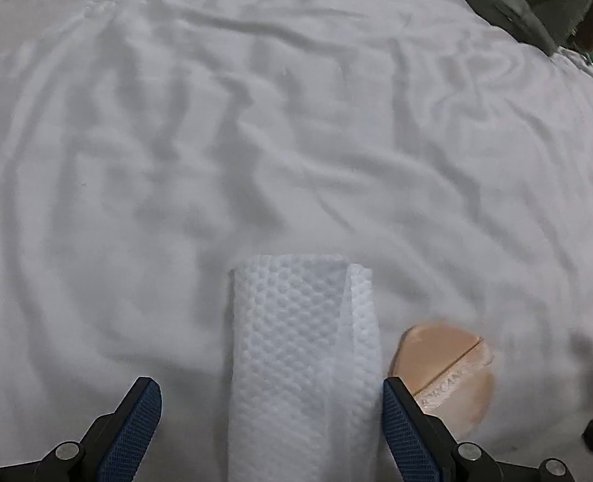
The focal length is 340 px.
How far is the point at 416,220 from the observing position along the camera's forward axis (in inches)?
5.03

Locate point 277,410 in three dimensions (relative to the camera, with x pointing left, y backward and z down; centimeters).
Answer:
(0.6, -9.9, 5.4)

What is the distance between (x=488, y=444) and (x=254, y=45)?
219 mm

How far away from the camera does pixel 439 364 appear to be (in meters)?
0.112

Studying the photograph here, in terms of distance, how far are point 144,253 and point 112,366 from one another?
0.140 feet

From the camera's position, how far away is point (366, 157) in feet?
0.447

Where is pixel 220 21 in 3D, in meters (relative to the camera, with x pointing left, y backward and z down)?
(0.041, -0.170, -0.136)

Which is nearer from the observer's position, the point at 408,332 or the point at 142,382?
the point at 142,382

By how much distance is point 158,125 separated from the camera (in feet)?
0.443

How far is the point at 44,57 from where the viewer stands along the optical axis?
0.511 feet

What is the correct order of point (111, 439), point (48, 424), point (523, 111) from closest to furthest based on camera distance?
1. point (111, 439)
2. point (48, 424)
3. point (523, 111)

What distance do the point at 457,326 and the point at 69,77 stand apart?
0.768ft

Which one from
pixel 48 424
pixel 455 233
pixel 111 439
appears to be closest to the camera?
pixel 111 439

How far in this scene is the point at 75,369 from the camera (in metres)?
0.096

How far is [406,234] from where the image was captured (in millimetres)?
125

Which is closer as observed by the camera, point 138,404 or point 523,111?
point 138,404

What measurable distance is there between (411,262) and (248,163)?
0.073m

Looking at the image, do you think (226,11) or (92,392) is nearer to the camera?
(92,392)

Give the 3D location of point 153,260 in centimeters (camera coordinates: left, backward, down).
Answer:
(5.1, -11.3, 0.6)

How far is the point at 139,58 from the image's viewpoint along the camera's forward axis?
15.3cm

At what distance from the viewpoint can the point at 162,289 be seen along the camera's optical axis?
110 mm

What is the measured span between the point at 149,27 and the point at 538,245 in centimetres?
24.6

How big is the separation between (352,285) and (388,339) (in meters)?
0.024
